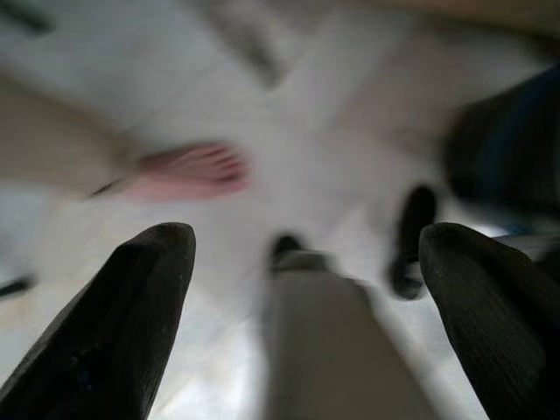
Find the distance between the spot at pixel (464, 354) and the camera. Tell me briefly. Looks like 3.2 inches.
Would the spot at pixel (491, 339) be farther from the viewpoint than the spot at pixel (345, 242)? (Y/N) N
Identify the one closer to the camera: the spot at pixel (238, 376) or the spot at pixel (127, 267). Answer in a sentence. The closer one is the spot at pixel (127, 267).
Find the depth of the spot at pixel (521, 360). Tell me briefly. Maybe 2.4 inches.
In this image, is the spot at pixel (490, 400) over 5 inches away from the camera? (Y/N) N
